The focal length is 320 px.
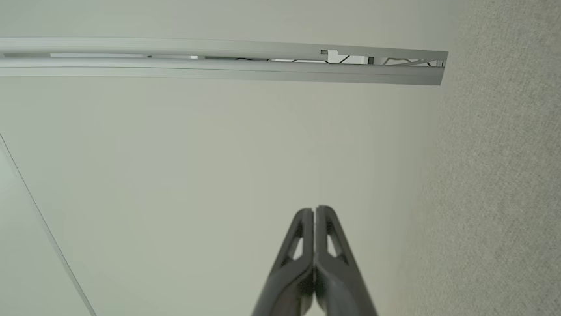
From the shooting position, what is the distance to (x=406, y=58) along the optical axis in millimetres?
647

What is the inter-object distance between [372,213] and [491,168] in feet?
1.985

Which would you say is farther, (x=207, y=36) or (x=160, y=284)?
(x=160, y=284)

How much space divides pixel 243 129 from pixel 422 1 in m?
0.444

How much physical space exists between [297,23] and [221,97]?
8.69 inches

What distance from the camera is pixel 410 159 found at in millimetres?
734

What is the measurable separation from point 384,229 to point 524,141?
68.3 centimetres

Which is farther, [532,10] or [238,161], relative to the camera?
[238,161]

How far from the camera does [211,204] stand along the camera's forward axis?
0.859 metres

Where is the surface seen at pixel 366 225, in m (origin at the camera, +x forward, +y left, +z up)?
(0.837, -0.231, -0.182)

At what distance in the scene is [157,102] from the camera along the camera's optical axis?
2.448 ft

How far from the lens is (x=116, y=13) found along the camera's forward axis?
26.77 inches

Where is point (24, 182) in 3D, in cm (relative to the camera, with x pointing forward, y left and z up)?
(88.5, 66.6, -6.5)

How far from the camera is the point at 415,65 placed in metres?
0.649

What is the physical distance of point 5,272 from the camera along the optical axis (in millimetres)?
1044

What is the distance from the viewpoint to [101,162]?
83.6 cm

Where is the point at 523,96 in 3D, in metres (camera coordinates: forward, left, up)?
(0.201, -0.161, 0.042)

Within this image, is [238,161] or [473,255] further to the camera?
[238,161]

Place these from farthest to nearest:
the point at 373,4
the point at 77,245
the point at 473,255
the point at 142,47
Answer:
1. the point at 77,245
2. the point at 142,47
3. the point at 373,4
4. the point at 473,255

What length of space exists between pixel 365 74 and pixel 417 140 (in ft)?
0.633

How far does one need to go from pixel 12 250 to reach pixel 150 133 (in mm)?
632

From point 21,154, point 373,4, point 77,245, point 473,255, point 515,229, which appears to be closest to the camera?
point 515,229

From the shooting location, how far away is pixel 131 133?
787 millimetres
